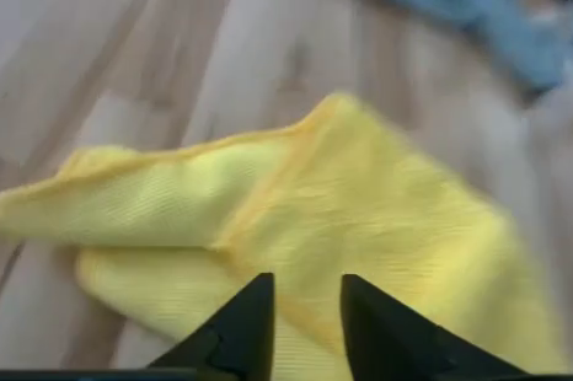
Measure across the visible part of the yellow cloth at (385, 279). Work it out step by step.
Real span: about 23.2 cm
Opposite edges: (117, 146), (565, 368)
Span in pixels = sqrt((565 - 117)^2 + (368 - 146)^2) = 500 px
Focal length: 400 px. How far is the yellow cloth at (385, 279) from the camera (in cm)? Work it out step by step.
Distance = focal length * real span / span in pixels = 400 * 23.2 / 500 = 18.6 cm
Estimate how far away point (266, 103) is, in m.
0.22
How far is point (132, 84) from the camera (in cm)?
20.3
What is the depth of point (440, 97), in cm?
27.4
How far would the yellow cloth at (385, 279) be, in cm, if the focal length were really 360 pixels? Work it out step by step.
Distance = focal length * real span / span in pixels = 360 * 23.2 / 500 = 16.7 cm
